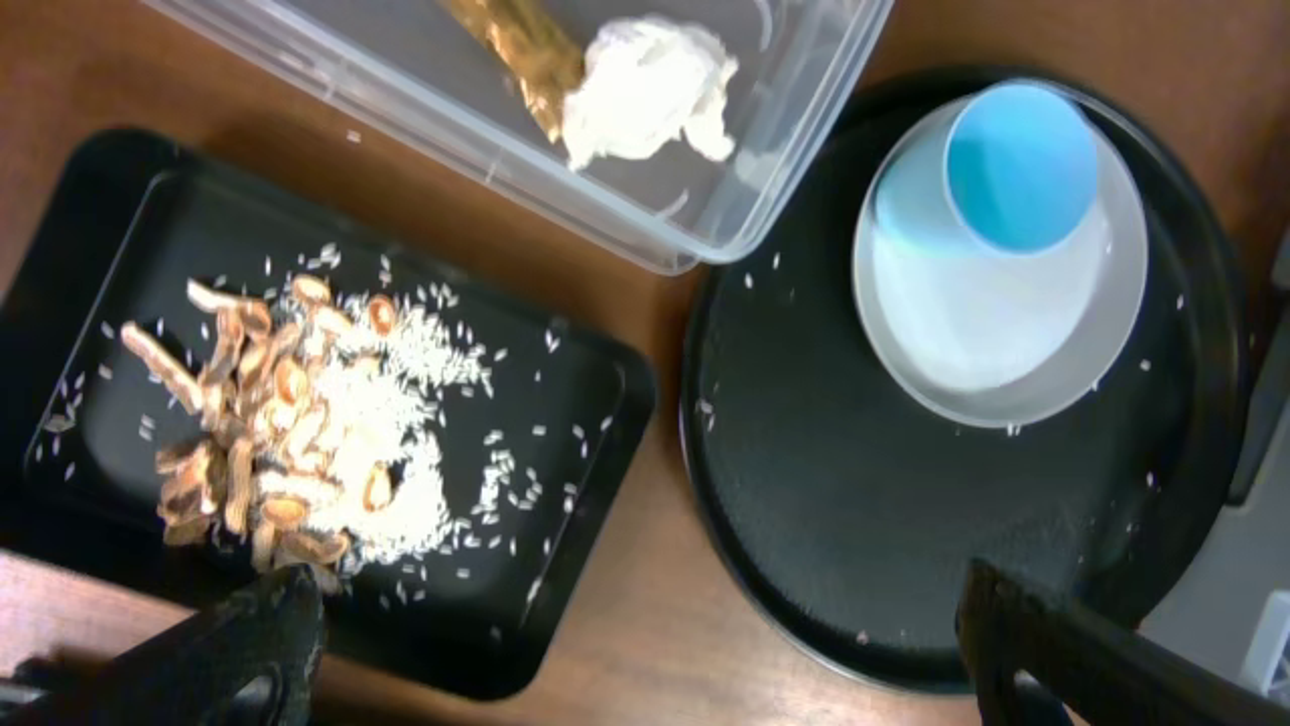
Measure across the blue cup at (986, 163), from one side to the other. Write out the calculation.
True size ≈ 7.1 cm
Edges: (986, 89), (986, 247)
Apparent size = 247 − 89 = 158 px
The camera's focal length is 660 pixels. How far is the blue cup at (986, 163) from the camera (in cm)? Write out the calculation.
Depth = focal length × true size ÷ apparent size = 660 × 7.1 ÷ 158 = 29.7 cm
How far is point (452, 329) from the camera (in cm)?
33.5
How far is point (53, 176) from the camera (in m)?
0.301
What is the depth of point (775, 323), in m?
0.367
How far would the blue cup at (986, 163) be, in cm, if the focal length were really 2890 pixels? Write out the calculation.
Depth = focal length × true size ÷ apparent size = 2890 × 7.1 ÷ 158 = 129.9 cm
